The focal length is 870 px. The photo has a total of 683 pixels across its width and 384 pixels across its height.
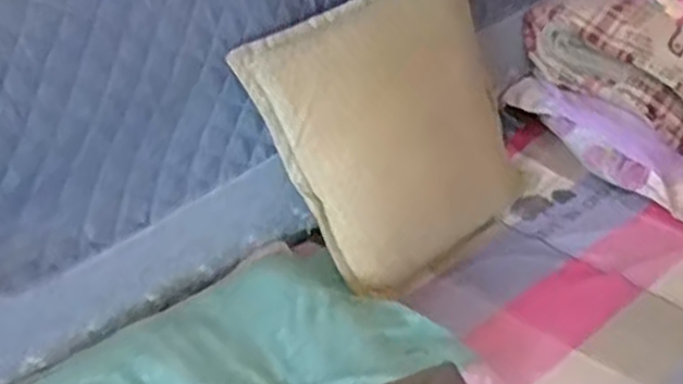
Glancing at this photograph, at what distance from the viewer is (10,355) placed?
3.481 feet

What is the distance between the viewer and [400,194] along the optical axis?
1266mm

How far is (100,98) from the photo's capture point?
42.22 inches

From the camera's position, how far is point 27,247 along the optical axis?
1058mm

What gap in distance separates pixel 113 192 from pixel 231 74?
8.35 inches

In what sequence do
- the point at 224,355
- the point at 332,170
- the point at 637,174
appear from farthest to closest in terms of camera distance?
1. the point at 637,174
2. the point at 332,170
3. the point at 224,355

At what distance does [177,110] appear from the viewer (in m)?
1.131

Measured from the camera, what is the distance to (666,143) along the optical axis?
4.561 ft

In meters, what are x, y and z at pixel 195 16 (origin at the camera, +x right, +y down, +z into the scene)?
(-0.180, -0.217, 1.106)

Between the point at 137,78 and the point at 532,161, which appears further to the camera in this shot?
the point at 532,161

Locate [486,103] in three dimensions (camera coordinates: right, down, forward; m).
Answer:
(0.223, -0.135, 1.329)

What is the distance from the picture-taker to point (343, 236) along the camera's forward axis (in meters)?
1.211

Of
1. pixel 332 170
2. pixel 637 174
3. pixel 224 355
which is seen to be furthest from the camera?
pixel 637 174

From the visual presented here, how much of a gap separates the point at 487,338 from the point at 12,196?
0.632m

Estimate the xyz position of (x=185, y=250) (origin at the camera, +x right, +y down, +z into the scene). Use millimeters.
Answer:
(-206, 79, 1178)

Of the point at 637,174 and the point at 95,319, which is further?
the point at 637,174

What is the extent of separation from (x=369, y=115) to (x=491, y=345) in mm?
363

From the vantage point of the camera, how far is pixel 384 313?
1162 millimetres

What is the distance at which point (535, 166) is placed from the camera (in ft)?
4.854

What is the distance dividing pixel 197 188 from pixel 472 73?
0.444 metres

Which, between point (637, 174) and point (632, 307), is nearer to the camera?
point (632, 307)

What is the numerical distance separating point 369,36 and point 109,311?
1.651ft

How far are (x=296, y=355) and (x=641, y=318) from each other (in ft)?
1.632
